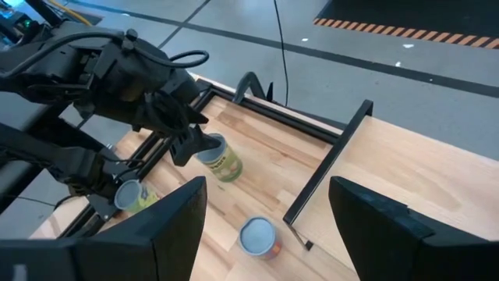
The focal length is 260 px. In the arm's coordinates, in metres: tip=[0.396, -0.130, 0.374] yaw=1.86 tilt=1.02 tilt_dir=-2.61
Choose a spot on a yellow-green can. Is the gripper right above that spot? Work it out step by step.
Yellow-green can: pixel (219, 158)
Spot straight below the gripper: below the image
Error right in the image ≈ -0.176 m
Error up in the image ≈ 0.210 m
Image right, in the arm's axes = (cos(yaw), sin(yaw)) = (cos(1.86), sin(1.86)) = (-0.285, 0.958)
Image up, in the arm's axes = (-sin(yaw), cos(yaw)) = (-0.958, -0.285)
Move = error right · image right + error up · image up = -0.176 · (-0.285, 0.958) + 0.210 · (-0.958, -0.285) = (-0.151, -0.228) m
Target = tip + move = (0.396, -0.130) + (-0.151, -0.228) = (0.245, -0.358) m
Distance to move = √((-0.151)² + (-0.228)²) = 0.273 m
Lined up (within 0.02 m)? 0.273 ≥ 0.02, so no
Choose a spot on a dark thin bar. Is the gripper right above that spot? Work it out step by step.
Dark thin bar: pixel (364, 112)
Spot straight below the gripper: below the image
Error right in the image ≈ 0.082 m
Error up in the image ≈ 0.189 m
Image right, in the arm's axes = (cos(yaw), sin(yaw)) = (cos(1.86), sin(1.86)) = (-0.285, 0.958)
Image up, in the arm's axes = (-sin(yaw), cos(yaw)) = (-0.958, -0.285)
Move = error right · image right + error up · image up = 0.082 · (-0.285, 0.958) + 0.189 · (-0.958, -0.285) = (-0.204, 0.025) m
Target = tip + move = (0.396, -0.130) + (-0.204, 0.025) = (0.192, -0.105) m
Distance to move = √((-0.204)² + 0.025²) = 0.206 m
Lined up (within 0.02 m)? 0.206 ≥ 0.02, so no
